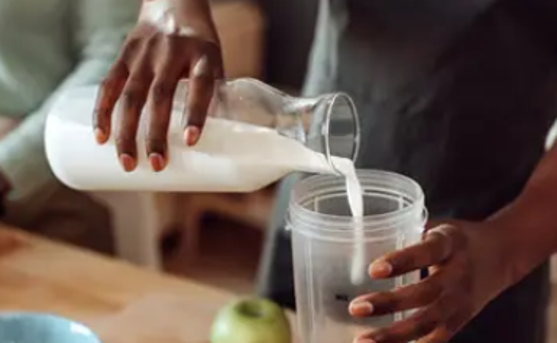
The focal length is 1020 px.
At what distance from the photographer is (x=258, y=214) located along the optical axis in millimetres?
3151

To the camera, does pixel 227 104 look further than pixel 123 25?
No

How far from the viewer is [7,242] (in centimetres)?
146

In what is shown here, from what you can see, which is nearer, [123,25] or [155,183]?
[155,183]

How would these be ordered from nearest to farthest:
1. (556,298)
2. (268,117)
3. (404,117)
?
1. (268,117)
2. (404,117)
3. (556,298)

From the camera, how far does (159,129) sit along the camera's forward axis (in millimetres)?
921

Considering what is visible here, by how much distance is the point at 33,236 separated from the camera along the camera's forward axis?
1486 mm

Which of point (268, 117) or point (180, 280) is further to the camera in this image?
point (180, 280)

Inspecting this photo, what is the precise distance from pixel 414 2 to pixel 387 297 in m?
0.56

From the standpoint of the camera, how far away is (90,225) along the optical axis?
5.60 ft

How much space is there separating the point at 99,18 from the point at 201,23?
0.51 m

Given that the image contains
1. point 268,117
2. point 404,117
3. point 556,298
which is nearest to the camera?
point 268,117

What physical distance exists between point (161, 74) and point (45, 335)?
0.37m

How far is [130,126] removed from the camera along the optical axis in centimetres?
93

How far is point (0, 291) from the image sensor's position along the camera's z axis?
131cm

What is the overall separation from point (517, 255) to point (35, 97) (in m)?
0.86

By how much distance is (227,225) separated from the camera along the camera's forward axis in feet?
11.2

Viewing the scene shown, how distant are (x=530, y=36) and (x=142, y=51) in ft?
1.75

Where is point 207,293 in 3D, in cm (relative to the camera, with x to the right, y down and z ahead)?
(-9, 16, 132)

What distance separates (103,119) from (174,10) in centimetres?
19

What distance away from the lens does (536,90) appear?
4.33 ft

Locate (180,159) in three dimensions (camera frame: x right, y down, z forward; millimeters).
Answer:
(-91, -11, 936)

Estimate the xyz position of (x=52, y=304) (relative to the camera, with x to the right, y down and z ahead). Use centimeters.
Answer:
(-29, 17, 129)
